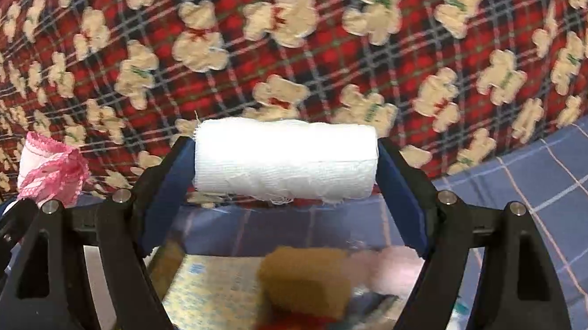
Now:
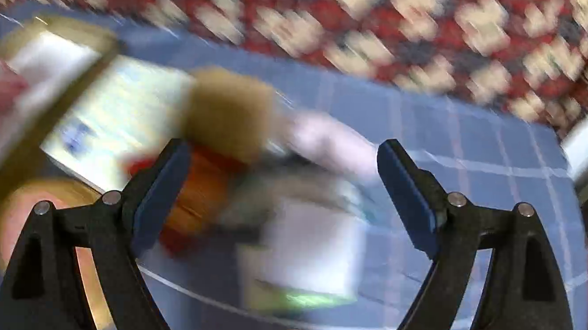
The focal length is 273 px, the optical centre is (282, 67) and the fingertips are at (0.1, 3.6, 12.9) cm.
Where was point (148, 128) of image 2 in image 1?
[232, 316]
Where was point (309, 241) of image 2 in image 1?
out of view
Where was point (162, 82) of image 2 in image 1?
[232, 272]
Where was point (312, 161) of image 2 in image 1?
[394, 294]
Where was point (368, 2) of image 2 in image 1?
[389, 120]
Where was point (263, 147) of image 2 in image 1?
[349, 299]
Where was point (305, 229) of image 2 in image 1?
out of view
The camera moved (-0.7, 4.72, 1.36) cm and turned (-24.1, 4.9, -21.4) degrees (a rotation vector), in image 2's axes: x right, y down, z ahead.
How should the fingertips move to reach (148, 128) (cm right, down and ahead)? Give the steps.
Same point in image 1: (232, 316)
Lens distortion: too large to triangulate
Estimated depth ≈ 18.0 cm
Right of the camera ≈ -9.9 cm
Down from the camera ≈ 4.5 cm
From the fingertips = (right, down, depth) - fingertips = (-9.9, 4.5, 18.0) - (0.1, 3.6, 12.9) = (-10.0, 0.9, 5.1) cm
Between the fingers? no
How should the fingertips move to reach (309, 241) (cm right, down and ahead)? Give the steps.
Same point in image 1: out of view, so can't triangulate
Estimated depth ≈ 13.4 cm
Right of the camera ≈ 1.5 cm
Down from the camera ≈ 10.1 cm
From the fingertips = (right, down, depth) - fingertips = (1.5, 10.1, 13.4) - (0.1, 3.6, 12.9) = (1.4, 6.5, 0.5) cm
Between the fingers? no
